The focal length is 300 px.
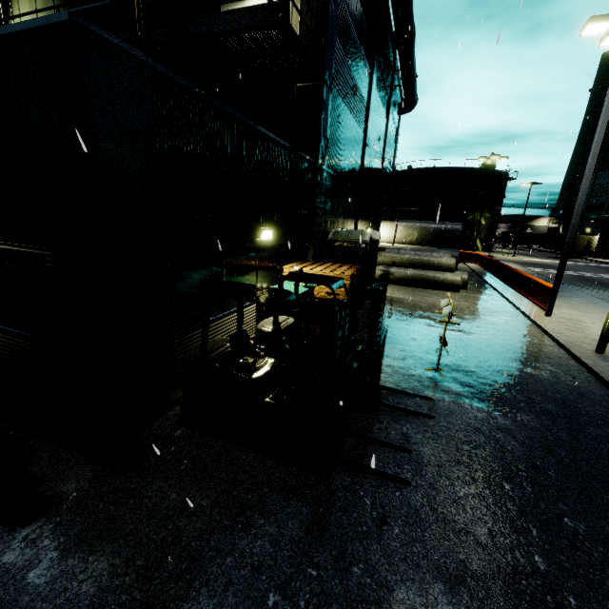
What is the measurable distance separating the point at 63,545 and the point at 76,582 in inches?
18.4

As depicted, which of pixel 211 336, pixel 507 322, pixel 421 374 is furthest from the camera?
pixel 507 322

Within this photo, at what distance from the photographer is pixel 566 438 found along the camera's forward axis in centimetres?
512

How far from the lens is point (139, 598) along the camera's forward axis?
105 inches

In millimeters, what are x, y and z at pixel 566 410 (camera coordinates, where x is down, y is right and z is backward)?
(2069, 5112, -5938)

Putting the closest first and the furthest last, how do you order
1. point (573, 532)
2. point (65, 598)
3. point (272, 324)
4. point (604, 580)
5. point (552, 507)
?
1. point (65, 598)
2. point (604, 580)
3. point (573, 532)
4. point (552, 507)
5. point (272, 324)

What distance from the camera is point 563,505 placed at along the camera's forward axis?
3.83 m

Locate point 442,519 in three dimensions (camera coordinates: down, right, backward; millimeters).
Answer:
(2506, 1606, -3557)

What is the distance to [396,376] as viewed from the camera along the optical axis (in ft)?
22.5

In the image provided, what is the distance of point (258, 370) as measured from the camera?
4.57m

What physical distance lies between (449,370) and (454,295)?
31.5ft

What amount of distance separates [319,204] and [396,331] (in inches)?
208

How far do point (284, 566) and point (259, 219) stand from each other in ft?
22.0

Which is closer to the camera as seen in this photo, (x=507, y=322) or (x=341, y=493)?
(x=341, y=493)

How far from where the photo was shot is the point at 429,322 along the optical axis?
36.0ft

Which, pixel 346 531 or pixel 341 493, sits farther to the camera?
pixel 341 493

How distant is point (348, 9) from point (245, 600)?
1651 centimetres

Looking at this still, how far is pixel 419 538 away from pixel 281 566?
4.99ft

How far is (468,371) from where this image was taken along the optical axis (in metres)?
7.32

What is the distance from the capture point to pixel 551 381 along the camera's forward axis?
7105 millimetres

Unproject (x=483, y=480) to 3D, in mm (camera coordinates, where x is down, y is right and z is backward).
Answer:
(2394, 2446, -4152)

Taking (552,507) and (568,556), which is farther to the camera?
(552,507)

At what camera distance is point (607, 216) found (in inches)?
1977
